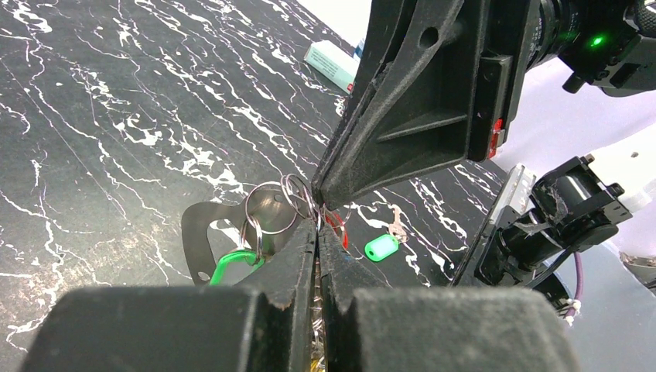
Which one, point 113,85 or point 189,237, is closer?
point 189,237

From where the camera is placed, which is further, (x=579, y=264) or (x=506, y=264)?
(x=579, y=264)

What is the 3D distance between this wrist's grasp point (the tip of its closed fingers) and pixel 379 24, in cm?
9.8

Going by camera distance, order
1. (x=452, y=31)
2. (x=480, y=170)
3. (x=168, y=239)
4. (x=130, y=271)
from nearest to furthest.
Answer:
(x=452, y=31) → (x=130, y=271) → (x=168, y=239) → (x=480, y=170)

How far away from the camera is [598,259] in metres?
0.576

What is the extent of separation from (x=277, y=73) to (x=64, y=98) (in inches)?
11.21

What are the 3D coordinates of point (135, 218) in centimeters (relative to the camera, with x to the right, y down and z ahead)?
(-15.1, 2.3, 26.9)

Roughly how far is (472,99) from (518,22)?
0.116ft

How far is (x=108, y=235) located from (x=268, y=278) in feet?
0.734

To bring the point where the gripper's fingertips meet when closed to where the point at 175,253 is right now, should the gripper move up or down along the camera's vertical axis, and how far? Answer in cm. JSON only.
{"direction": "down", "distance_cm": 3.3}

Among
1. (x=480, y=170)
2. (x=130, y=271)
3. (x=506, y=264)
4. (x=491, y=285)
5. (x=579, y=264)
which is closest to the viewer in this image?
(x=130, y=271)

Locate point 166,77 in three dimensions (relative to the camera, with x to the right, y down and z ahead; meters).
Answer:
(-0.186, -0.133, 0.397)

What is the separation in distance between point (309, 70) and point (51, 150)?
1.296 ft

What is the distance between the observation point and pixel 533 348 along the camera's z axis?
0.030m

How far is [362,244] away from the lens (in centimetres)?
35.8

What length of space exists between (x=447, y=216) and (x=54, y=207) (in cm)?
43.2

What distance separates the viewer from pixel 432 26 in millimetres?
134

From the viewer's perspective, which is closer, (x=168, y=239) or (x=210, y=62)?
(x=168, y=239)

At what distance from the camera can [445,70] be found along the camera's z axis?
15.5 cm

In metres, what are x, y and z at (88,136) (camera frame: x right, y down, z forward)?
(-0.211, -0.047, 0.299)

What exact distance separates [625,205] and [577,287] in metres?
0.165

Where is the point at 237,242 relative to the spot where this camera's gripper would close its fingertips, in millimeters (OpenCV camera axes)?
(-72, 29, 145)

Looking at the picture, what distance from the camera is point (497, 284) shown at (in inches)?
15.66

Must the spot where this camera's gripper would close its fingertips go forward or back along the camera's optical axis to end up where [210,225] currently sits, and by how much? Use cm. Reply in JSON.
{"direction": "forward", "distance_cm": 14.5}

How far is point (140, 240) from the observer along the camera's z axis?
259 mm

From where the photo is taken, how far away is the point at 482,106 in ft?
0.511

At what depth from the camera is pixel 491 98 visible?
5.95 inches
